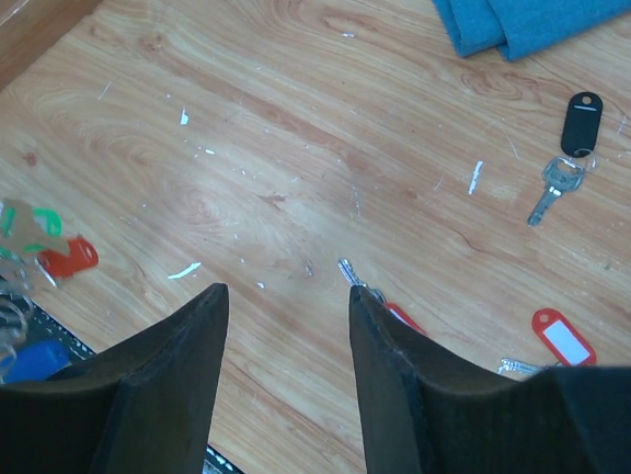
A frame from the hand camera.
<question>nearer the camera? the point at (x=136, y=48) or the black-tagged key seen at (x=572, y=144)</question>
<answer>black-tagged key seen at (x=572, y=144)</answer>
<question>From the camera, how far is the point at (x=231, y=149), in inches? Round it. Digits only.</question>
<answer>14</answer>
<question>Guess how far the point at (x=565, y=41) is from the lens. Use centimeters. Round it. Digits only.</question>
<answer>31</answer>
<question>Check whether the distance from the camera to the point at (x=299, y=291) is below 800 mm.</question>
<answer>yep</answer>
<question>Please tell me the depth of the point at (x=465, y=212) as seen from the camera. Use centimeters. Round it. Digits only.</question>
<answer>32</answer>
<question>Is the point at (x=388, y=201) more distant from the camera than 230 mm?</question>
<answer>yep</answer>
